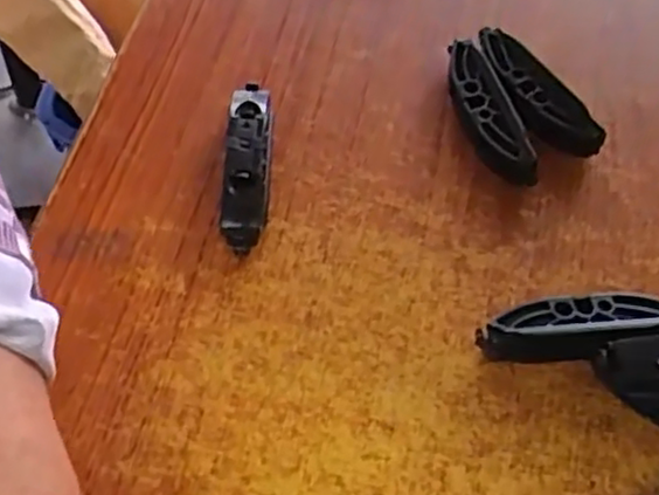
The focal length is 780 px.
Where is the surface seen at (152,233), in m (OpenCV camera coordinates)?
(-0.073, -0.006, 0.323)

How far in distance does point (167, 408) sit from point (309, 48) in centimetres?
18.0

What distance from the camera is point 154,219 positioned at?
0.327 meters

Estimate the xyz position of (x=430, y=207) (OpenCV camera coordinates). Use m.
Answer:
(0.043, -0.017, 0.330)

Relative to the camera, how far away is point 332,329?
0.299 meters

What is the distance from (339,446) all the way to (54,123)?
1.807 feet

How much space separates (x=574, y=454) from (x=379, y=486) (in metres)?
0.071

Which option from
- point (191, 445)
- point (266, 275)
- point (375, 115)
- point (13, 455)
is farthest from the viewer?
point (375, 115)

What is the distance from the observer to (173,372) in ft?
0.952

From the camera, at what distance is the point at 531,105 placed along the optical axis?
0.342 metres

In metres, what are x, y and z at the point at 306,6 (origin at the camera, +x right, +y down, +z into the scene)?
(-0.011, -0.118, 0.383)

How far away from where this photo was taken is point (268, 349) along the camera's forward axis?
0.967 feet

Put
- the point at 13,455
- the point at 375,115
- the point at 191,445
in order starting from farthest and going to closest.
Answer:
the point at 375,115 > the point at 191,445 > the point at 13,455

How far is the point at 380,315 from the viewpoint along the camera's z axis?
304 mm

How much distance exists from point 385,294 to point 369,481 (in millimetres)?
74

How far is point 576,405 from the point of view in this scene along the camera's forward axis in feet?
0.933

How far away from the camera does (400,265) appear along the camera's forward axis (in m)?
0.315

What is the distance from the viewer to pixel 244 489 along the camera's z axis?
0.267 m

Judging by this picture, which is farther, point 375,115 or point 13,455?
point 375,115

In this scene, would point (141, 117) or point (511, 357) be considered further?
point (141, 117)

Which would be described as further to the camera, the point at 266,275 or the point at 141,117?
the point at 141,117

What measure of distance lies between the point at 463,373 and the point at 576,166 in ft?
0.372

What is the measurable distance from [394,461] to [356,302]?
0.065 meters
